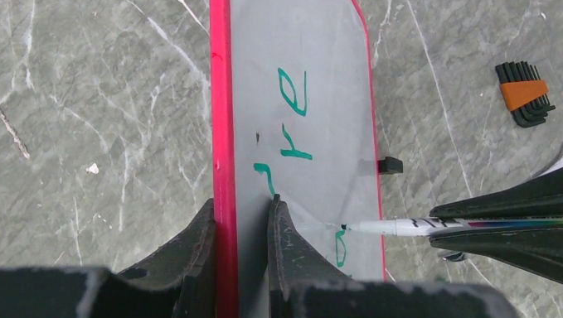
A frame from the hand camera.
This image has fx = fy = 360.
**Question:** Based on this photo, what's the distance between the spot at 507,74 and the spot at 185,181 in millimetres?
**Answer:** roughly 377 mm

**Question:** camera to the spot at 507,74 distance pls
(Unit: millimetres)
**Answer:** roughly 416 mm

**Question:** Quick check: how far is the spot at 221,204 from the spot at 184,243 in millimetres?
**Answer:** roughly 23 mm

